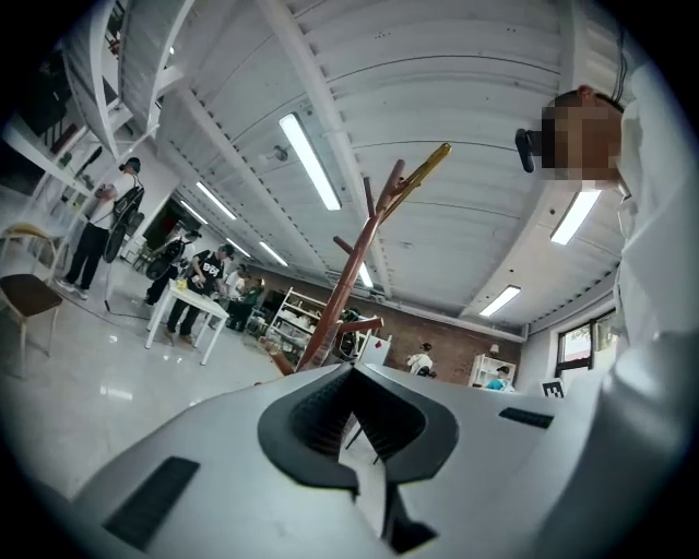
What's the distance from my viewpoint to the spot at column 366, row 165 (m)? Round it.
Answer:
Approximately 1.73 meters.
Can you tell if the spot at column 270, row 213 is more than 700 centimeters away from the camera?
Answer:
Nope.
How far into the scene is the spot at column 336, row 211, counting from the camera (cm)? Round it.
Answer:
Approximately 271 centimeters.
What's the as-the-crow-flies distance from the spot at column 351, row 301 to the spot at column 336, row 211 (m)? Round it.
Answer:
Approximately 3.03 meters.
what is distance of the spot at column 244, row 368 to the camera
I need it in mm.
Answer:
Approximately 2384 millimeters.
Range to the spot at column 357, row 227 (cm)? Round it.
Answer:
Approximately 288 centimeters.
